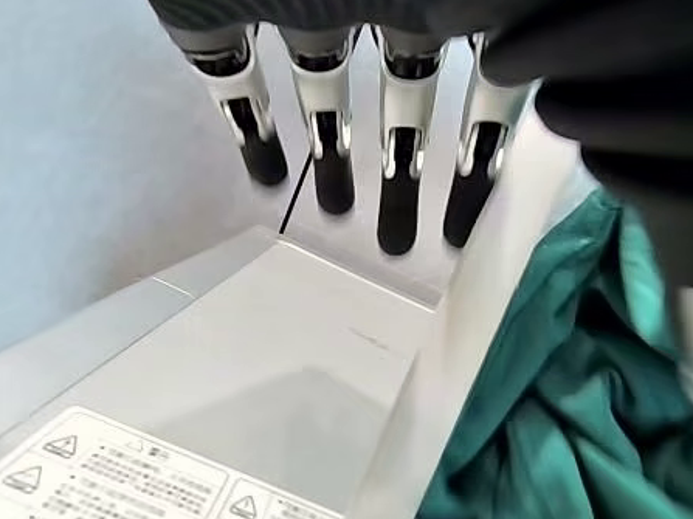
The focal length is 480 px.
| viewer distance to the surface at column 537, row 123 | 4.5 inches |
| foreground pick, the surface at column 679, row 270 vs the surface at column 487, row 315 | the surface at column 679, row 270 |
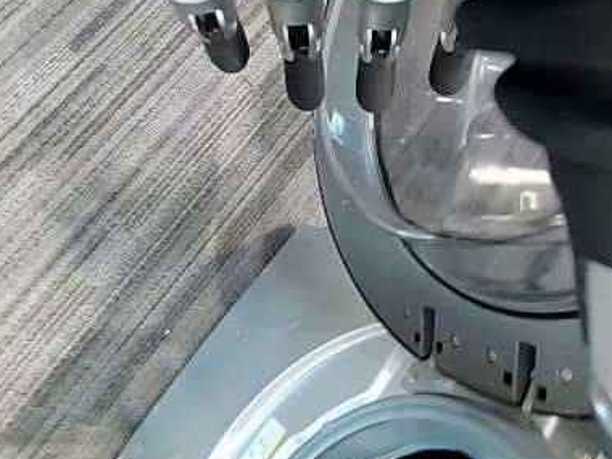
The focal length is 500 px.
| viewer distance to the surface at column 339, row 213 | 18.1 inches |
| foreground pick, the surface at column 261, row 368 vs the surface at column 372, row 422 | the surface at column 372, row 422 |
